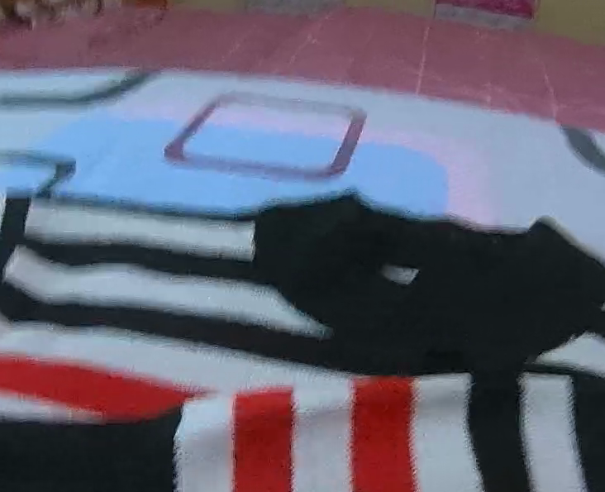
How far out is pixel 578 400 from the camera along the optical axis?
184 millimetres

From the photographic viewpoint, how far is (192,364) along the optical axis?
20.4 centimetres

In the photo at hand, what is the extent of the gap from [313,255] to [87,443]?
4.93 inches

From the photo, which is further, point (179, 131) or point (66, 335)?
point (179, 131)

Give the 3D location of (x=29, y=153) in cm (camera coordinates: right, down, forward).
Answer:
(-16.6, -6.3, 35.2)

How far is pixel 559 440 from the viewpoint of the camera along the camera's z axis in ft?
0.567

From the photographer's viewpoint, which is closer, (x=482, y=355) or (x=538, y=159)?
(x=482, y=355)

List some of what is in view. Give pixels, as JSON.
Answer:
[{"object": "white sweater", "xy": [281, 388]}]

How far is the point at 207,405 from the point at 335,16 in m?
1.696

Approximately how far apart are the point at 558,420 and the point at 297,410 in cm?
8.4

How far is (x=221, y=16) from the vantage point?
1.906m

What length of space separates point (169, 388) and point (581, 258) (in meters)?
0.186

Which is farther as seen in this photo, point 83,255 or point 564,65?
point 564,65

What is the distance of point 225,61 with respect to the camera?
1425mm

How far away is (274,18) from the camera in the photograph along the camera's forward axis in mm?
1833

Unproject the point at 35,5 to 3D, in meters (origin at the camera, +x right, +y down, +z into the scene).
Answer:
(-0.783, -0.767, 1.655)

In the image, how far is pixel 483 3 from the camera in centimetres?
223.3

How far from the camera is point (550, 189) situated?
336mm
